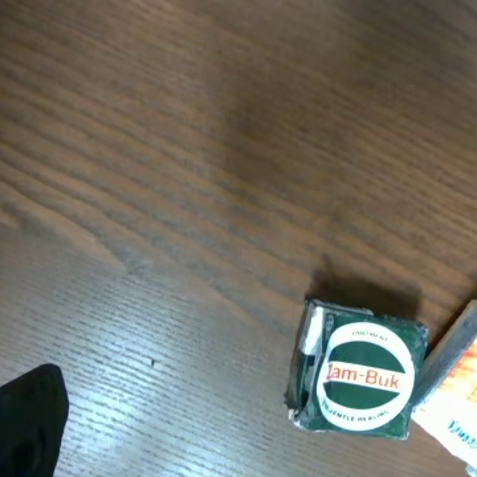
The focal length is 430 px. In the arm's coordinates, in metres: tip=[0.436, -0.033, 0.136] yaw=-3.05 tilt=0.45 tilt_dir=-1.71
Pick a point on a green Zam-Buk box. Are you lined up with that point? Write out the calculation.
Green Zam-Buk box: pixel (357, 359)
Where the gripper would land: (240, 295)
Gap right in the image ≈ 0.057 m
Gap up in the image ≈ -0.028 m
Image right, in the arm's axes = (cos(yaw), sin(yaw)) = (cos(-3.05), sin(-3.05)) = (-0.996, -0.091)
Image up, in the arm's axes = (-sin(yaw), cos(yaw)) = (0.091, -0.996)
Move = gap right × image right + gap up × image up = 0.057 × (-0.996, -0.091) + (-0.028) × (0.091, -0.996) = (-0.059, 0.023) m
Goal = tip + move = (0.436, -0.033) + (-0.059, 0.023) = (0.377, -0.010) m
Distance to move = √((-0.059)² + 0.023²) = 0.063 m
Lined up (within 0.02 m)? 0.063 ≥ 0.02, so no
